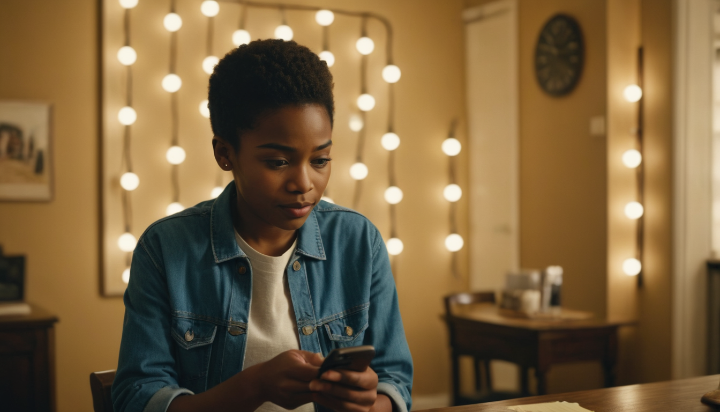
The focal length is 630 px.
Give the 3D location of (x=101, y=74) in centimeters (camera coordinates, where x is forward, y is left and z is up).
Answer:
(294, 120, 61)

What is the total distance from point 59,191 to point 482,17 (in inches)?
94.6

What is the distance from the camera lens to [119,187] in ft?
9.68

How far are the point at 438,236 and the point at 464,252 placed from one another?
21cm

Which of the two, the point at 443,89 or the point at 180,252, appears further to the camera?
the point at 443,89

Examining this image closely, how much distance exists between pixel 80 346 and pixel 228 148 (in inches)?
88.2

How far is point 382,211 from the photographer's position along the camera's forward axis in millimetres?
3473

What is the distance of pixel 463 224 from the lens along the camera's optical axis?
3717mm

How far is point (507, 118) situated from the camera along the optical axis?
350 centimetres

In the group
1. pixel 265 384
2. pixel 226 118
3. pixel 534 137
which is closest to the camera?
pixel 265 384

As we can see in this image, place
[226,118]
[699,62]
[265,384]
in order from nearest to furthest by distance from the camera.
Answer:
[265,384]
[226,118]
[699,62]

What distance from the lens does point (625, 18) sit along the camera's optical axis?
291cm

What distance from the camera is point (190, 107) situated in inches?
121

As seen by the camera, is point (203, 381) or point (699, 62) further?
point (699, 62)

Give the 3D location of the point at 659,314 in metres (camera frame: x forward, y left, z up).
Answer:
(2.84, -1.34, -0.49)

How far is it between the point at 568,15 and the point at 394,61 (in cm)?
94

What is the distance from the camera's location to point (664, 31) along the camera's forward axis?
9.23 feet

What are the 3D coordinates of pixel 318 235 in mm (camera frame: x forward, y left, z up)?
(1164, 76, -55)

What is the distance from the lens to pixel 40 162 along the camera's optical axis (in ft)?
9.27

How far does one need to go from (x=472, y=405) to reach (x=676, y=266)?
2.05 meters

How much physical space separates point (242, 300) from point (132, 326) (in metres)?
0.18

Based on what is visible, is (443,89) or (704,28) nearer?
(704,28)

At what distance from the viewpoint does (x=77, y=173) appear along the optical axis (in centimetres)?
291
